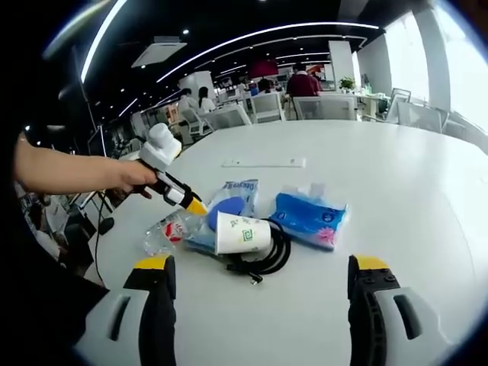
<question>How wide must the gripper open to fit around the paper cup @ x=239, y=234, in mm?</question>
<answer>approximately 58 millimetres</answer>
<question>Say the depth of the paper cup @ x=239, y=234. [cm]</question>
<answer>approximately 24 centimetres</answer>
